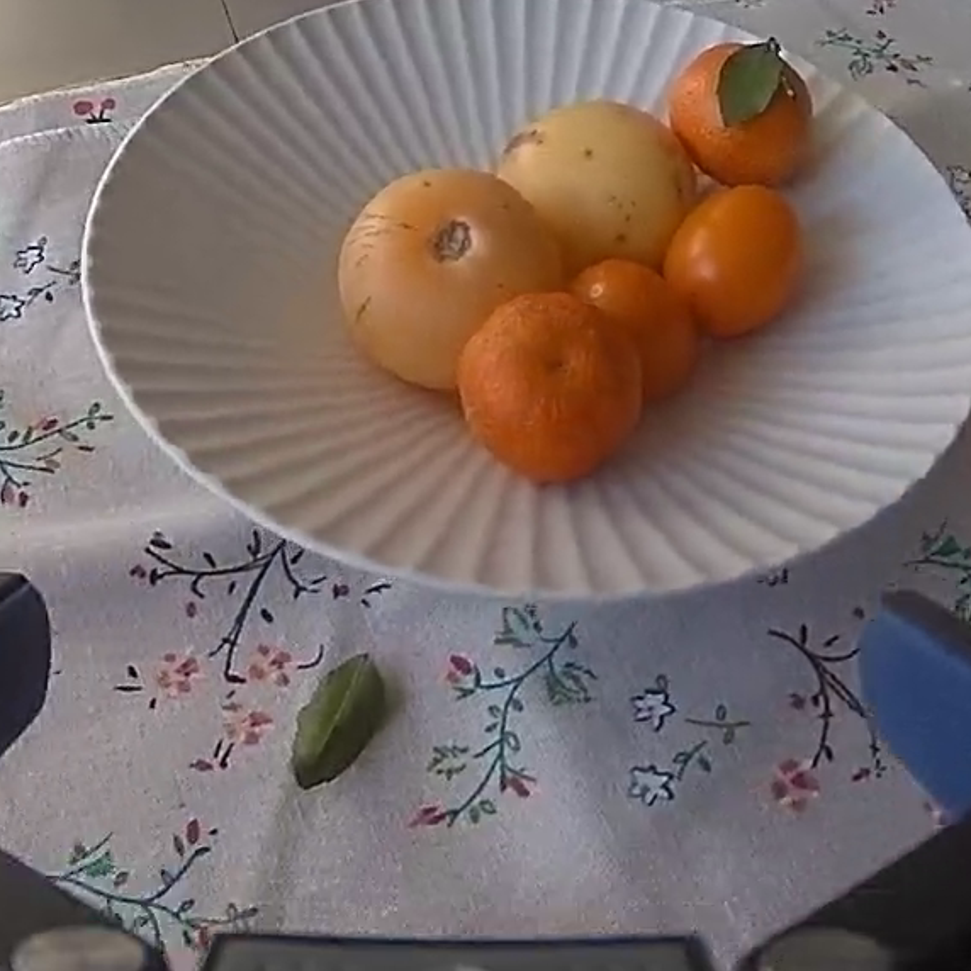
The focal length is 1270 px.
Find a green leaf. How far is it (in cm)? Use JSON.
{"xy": [347, 708], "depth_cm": 24.6}
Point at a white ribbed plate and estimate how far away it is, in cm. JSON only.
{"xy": [810, 425], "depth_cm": 26.7}
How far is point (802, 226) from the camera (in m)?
0.318
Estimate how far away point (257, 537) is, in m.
0.272
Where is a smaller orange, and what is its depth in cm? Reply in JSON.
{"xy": [630, 294], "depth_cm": 27.7}
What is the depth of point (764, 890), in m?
0.217
